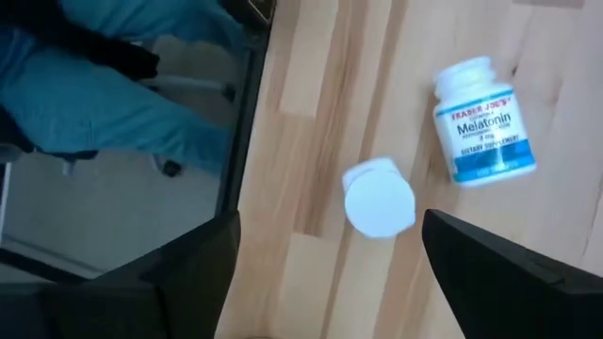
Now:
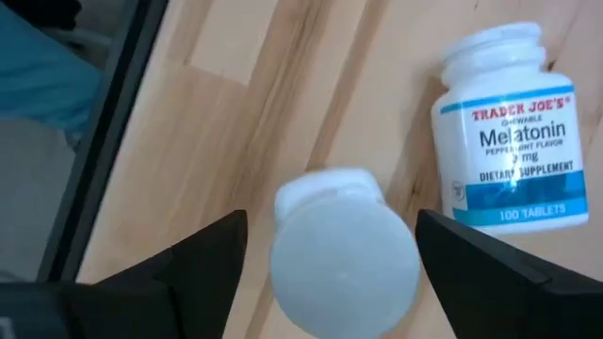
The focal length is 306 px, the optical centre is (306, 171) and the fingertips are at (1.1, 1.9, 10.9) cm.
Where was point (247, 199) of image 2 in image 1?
[324, 185]
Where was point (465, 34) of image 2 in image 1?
[448, 65]
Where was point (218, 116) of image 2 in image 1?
[299, 139]
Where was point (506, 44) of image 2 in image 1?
[467, 72]
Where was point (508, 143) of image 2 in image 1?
[475, 130]
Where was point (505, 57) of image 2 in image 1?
[469, 79]
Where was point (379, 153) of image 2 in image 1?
[403, 146]
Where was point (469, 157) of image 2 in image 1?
[453, 141]
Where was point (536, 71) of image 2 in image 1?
[489, 84]
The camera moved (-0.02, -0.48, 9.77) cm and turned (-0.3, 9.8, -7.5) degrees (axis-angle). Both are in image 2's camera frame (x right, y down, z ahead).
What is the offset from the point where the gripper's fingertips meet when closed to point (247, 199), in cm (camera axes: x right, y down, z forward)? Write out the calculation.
Match in image 1: (324, 185)
Lens distortion: small
Corrected for the turn = (324, 185) rotated by (0.3, -9.8, 7.5) degrees = (270, 182)
Disparity in x = 270 - 247 = 23 px
Pixels from centre = 270 - 306 = -36 px
Depth = (focal length * move right - pixels from centre * move ahead) / disparity = (306 * (-0.02) - (-36) * 9.77) / 23 = (-6.12 - (-351.72)) / 23 = 345.6 / 23 = 15.0 cm
Right of the camera = (x - centre x) * depth / focal length = (247 - 306) * 15.0 / 306 = -2.9 cm
Down from the camera = (y - centre y) * depth / focal length = (199 - 171) * 15.0 / 306 = 1.4 cm
Offset = (right, down, depth) - fingertips = (-2.9, 1.4, 15.0) - (1.1, 1.9, 10.9) = (-4.0, -0.5, 4.1) cm
Would the fingertips close on that exact spot? no
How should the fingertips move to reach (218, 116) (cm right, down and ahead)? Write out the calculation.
Match in image 1: (299, 139)
Lens distortion: small
Corrected for the turn = (299, 139) rotated by (0.3, -9.8, 7.5) degrees = (251, 133)
Disparity in x = 251 - 218 = 33 px
Pixels from centre = 251 - 306 = -55 px
Depth = (focal length * move right - pixels from centre * move ahead) / disparity = (306 * (-0.02) - (-55) * 9.77) / 33 = (-6.12 - (-537.35)) / 33 = 531.23 / 33 = 16.1 cm
Right of the camera = (x - centre x) * depth / focal length = (218 - 306) * 16.1 / 306 = -4.6 cm
Down from the camera = (y - centre y) * depth / focal length = (116 - 171) * 16.1 / 306 = -2.9 cm
Offset = (right, down, depth) - fingertips = (-4.6, -2.9, 16.1) - (1.1, 1.9, 10.9) = (-5.7, -4.8, 5.2) cm
Would the fingertips close on that exact spot? no
